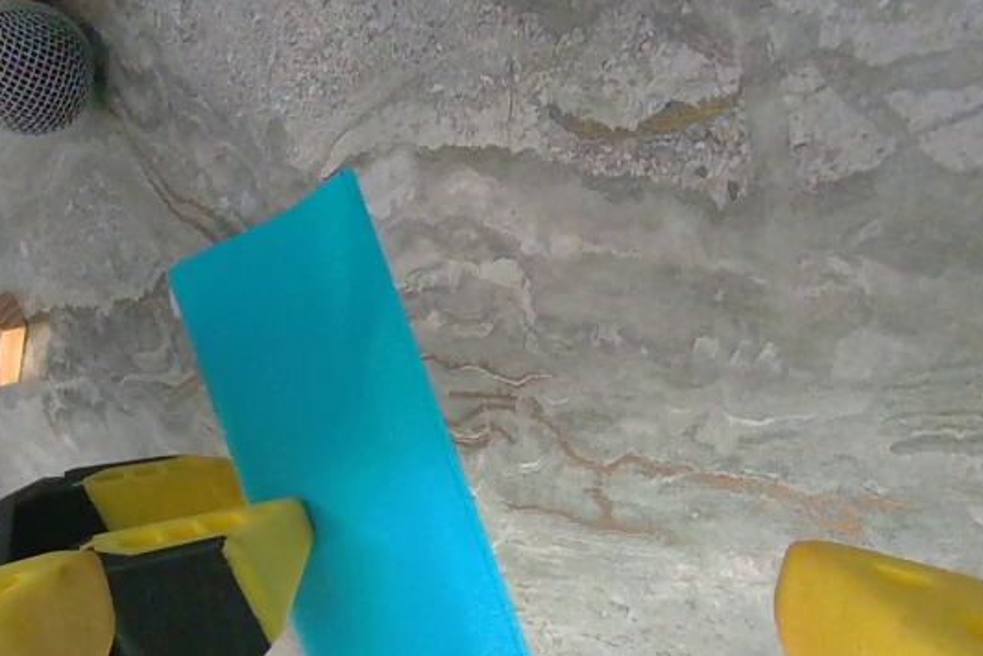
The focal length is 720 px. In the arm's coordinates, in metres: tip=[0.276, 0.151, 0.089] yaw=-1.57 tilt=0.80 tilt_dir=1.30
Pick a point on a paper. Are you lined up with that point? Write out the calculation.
Paper: at (351, 477)
Where the gripper would land, going straight down: (705, 416)
Gap right in the image ≈ -0.106 m
Gap up in the image ≈ -0.047 m
Image right, in the arm's axes = (cos(yaw), sin(yaw)) = (cos(-1.57), sin(-1.57)) = (0.001, -1.000)
Image up, in the arm's axes = (-sin(yaw), cos(yaw)) = (1.000, 0.001)
Move = gap right · image right + gap up · image up = -0.106 · (0.001, -1.000) + (-0.047) · (1.000, 0.001) = (-0.047, 0.106) m
New position = tip + move = (0.276, 0.151) + (-0.047, 0.106) = (0.229, 0.257) m
Length of the move = √((-0.047)² + 0.106²) = 0.116 m
Lined up (within 0.02 m)? 0.116 ≥ 0.02, so no
